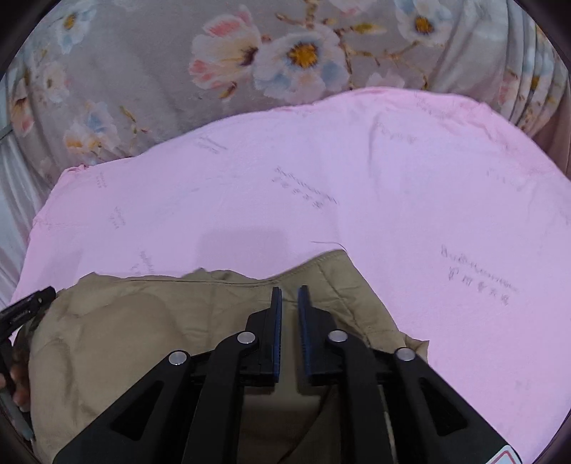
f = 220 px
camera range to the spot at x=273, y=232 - 222mm
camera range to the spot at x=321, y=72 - 392mm
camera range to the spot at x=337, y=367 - 64mm
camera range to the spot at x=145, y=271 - 226mm
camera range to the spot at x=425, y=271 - 159mm
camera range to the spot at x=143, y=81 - 336mm
